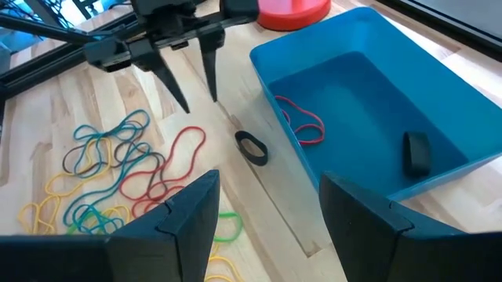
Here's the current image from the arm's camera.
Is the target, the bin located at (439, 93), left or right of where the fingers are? right
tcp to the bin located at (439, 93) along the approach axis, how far 19.4 centimetres
